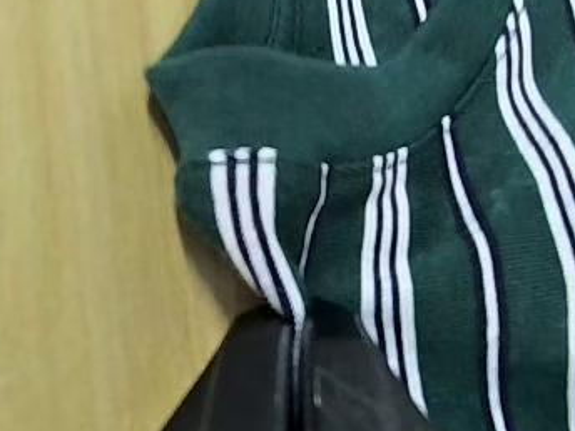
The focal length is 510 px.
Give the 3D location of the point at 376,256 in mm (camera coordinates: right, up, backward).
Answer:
(20, -9, -114)

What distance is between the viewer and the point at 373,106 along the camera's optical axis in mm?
126

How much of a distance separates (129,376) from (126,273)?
0.066 ft

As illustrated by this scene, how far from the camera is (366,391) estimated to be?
0.214 feet

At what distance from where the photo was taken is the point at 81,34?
0.372 feet

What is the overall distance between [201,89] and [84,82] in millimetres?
26

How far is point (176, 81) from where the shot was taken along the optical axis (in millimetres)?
107

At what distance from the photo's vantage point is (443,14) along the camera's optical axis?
5.71 inches

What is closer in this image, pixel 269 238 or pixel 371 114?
pixel 269 238

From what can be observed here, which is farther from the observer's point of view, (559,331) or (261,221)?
(559,331)

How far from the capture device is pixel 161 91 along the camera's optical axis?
0.107 metres

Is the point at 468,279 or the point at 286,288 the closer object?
the point at 286,288

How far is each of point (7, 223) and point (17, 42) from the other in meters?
0.039

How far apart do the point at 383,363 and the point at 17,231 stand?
0.069m

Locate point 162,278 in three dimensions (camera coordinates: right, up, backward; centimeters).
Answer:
(-2.6, -1.3, -10.2)

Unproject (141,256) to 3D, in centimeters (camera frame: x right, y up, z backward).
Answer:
(-3.0, -0.8, -10.1)

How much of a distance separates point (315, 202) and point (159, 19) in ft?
0.198

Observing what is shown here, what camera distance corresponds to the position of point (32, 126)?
3.93 inches

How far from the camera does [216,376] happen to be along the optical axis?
6.9 cm

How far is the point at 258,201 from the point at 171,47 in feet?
0.156

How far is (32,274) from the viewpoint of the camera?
8.9cm
